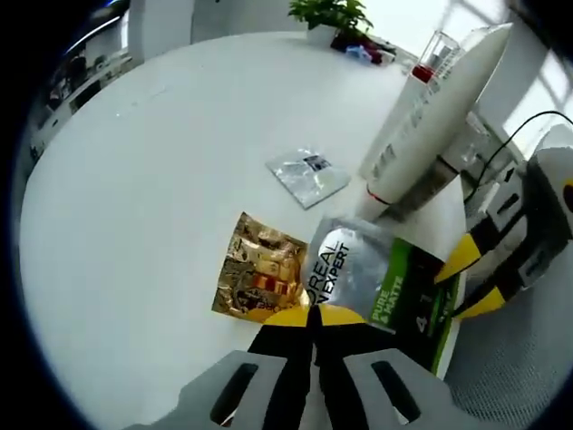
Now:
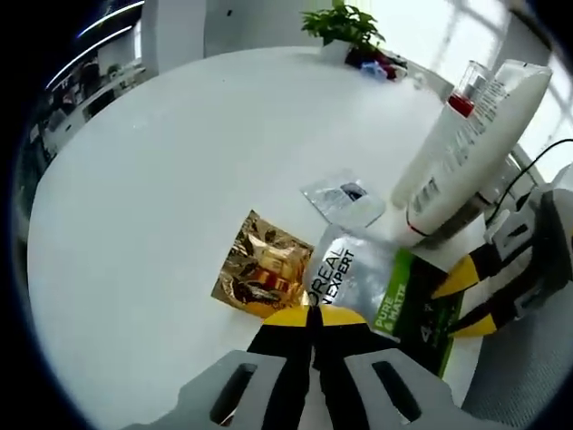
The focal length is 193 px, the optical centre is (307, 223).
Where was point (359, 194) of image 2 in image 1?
[322, 166]
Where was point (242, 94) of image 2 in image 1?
[221, 78]
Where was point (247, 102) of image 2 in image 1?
[224, 86]
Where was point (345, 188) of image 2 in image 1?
[309, 160]
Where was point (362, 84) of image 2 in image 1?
[346, 68]
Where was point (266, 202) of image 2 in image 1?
[230, 175]
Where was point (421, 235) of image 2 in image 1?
[383, 204]
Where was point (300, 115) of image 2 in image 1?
[274, 96]
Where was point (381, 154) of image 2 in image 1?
[352, 131]
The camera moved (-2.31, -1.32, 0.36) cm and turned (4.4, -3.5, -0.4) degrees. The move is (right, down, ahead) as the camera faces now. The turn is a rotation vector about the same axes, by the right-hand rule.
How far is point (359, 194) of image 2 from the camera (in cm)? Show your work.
In image 1: (322, 166)
Lens distortion: small
Corrected for the turn = (322, 166) rotated by (-4.4, 3.5, 0.4) degrees = (334, 182)
Parallax in x = 334 - 359 = -25 px
Pixels from centre = 334 - 307 = 27 px
Depth = (focal length · move right - pixels from centre · move ahead) / parallax = (193 · (-2.31) - 27 · 0.36) / (-25) = (-445.83 - 9.72) / (-25) = -455.55 / (-25) = 18.2 cm
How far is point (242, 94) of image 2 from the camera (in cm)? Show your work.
In image 1: (221, 78)
Lens distortion: too large to triangulate
Depth by eye ≈ 28.5 cm
